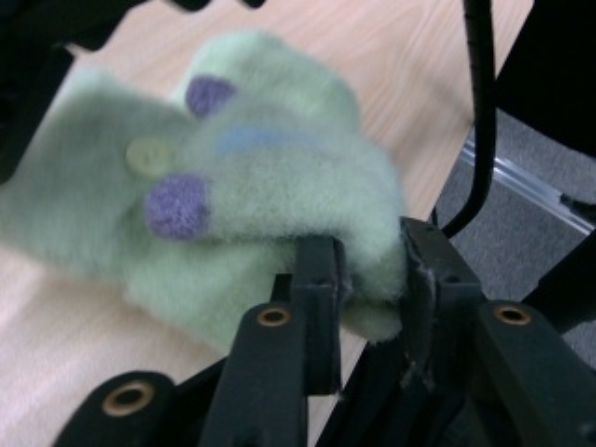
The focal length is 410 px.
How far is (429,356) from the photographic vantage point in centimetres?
7.6

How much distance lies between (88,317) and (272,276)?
62 millimetres

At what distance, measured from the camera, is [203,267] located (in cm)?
9.8

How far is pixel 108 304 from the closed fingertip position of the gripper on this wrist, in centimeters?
7.4

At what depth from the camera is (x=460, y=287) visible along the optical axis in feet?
0.23

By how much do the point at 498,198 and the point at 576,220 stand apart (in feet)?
0.96

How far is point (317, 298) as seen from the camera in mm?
73

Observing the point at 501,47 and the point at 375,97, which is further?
the point at 501,47

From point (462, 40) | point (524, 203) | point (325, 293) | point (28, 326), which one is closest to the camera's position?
point (325, 293)

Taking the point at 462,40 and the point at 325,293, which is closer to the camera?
the point at 325,293

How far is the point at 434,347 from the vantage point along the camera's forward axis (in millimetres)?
75

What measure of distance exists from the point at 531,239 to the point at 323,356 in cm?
124.0

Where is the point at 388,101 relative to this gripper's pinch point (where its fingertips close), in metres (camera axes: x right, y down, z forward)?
(0.025, -0.068, 0.084)

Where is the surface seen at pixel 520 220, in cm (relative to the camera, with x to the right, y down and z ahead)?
(65.7, -0.8, 113.4)

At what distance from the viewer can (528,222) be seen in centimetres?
113.8

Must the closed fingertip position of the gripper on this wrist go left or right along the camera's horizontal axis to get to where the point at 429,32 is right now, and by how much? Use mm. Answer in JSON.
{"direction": "right", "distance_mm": 58}

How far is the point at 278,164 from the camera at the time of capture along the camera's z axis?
0.308ft

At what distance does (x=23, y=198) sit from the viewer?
0.333 feet

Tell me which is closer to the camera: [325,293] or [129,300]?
[325,293]

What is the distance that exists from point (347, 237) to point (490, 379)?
4.3 cm

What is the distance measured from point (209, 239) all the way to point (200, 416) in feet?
0.14

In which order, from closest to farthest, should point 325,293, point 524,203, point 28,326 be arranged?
point 325,293 → point 28,326 → point 524,203

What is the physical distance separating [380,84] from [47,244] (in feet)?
0.53

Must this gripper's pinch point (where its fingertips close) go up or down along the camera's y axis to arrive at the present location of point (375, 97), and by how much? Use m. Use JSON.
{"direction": "up", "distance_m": 0.069}

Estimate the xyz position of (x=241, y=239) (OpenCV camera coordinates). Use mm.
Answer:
(-13, 4, 96)

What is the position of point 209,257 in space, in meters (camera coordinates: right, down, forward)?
(-0.021, 0.008, 0.098)

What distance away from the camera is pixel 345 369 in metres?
0.13
